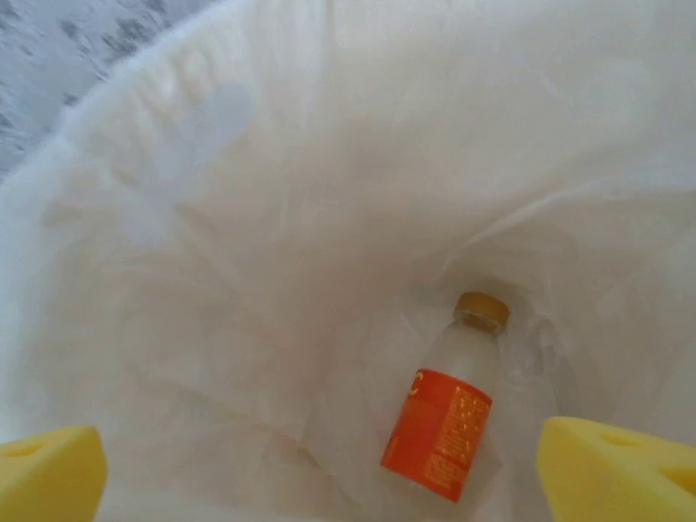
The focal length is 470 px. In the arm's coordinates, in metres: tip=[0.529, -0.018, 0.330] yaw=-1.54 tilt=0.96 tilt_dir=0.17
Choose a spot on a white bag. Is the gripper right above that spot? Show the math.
White bag: at (219, 276)
Where the gripper would land: (399, 502)
Gap right in the picture: about -0.075 m
Gap up in the picture: about 0.103 m
Picture right, in the arm's axes = (cos(yaw), sin(yaw)) = (cos(-1.54), sin(-1.54)) = (0.031, -1.000)
Picture up, in the arm's axes = (-sin(yaw), cos(yaw)) = (1.000, 0.031)
Move = gap right * picture right + gap up * picture up = -0.075 * (0.031, -1.000) + 0.103 * (1.000, 0.031) = (0.101, 0.078) m
Target = tip + move = (0.529, -0.018) + (0.101, 0.078) = (0.630, 0.060) m
Distance to move = sqrt(0.101^2 + 0.078^2) = 0.128 m
Lined up (within 0.02 m)? 0.128 >= 0.02, so no
